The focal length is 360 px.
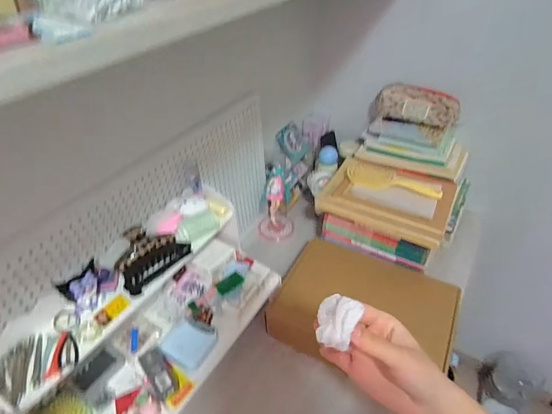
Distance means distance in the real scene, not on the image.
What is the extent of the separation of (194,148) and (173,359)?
0.405 metres

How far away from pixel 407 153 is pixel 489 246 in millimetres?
801

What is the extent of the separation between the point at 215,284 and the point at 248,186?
0.325 m

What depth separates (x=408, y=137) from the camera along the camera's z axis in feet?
3.066

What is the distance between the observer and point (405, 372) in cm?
31.5

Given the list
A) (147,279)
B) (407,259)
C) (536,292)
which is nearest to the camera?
(147,279)

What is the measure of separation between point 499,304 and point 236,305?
1.393 metres

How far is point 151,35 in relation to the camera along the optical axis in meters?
0.261

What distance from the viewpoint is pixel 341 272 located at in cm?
83.7

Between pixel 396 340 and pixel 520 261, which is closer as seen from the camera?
pixel 396 340

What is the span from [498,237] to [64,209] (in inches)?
59.42

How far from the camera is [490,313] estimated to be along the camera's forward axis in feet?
5.353

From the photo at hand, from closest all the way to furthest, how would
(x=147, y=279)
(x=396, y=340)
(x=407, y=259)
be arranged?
(x=396, y=340) → (x=147, y=279) → (x=407, y=259)

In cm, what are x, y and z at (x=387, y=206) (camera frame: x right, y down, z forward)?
(25.8, -0.1, 81.9)

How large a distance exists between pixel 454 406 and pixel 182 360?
462 mm

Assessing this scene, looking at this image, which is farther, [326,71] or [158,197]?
[326,71]

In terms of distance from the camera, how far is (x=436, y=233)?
2.473 ft

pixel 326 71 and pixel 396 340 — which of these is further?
pixel 326 71

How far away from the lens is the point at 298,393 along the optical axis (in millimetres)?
710

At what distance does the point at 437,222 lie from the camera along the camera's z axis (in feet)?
2.525

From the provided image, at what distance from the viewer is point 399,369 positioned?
314 millimetres

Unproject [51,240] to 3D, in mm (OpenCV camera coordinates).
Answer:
(-339, 50, 538)

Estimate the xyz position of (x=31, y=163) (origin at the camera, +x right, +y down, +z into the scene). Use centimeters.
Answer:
(-33.3, -5.9, 48.4)
